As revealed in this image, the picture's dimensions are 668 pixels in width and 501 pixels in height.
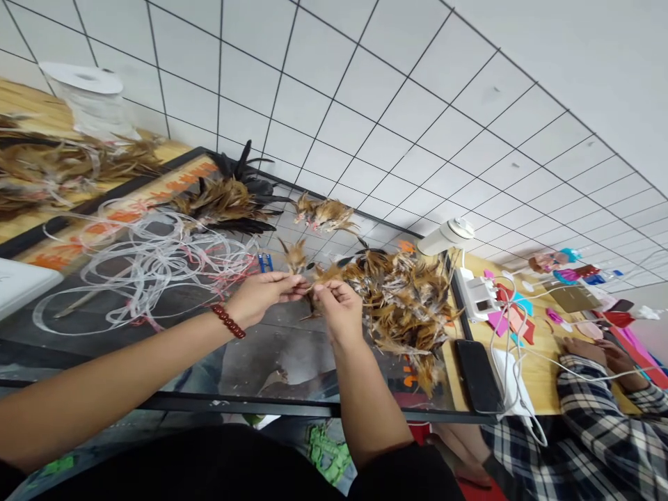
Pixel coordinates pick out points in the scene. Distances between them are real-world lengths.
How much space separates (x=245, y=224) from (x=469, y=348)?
581 mm

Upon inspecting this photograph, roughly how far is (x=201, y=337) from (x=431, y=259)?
61.9 centimetres

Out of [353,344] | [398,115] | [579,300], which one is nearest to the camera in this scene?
[353,344]

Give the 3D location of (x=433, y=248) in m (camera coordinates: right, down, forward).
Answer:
(0.304, -0.009, 0.645)

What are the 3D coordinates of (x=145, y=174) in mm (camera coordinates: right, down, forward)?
(-341, -184, 445)

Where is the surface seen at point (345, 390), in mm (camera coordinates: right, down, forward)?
(16, 248, 291)

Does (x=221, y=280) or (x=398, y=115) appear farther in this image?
(x=398, y=115)

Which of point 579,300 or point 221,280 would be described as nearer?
point 221,280

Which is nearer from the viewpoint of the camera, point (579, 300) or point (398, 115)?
point (398, 115)

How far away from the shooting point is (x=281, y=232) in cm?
84.7

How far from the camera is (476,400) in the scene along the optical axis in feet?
1.237

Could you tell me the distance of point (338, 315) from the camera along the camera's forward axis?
0.304 m

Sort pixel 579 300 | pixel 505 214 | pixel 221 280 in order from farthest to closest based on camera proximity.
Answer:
pixel 579 300, pixel 505 214, pixel 221 280

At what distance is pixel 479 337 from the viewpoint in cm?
50.3

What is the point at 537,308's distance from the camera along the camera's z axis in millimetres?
746

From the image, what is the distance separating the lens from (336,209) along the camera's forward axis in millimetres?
560

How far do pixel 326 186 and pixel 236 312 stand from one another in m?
0.483

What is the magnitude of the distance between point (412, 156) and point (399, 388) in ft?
2.061

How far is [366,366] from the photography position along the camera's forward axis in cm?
29.1

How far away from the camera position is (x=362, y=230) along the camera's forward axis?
0.757 m

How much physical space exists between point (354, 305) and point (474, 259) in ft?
2.472

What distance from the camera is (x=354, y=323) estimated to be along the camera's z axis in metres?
0.309

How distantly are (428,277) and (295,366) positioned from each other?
897mm
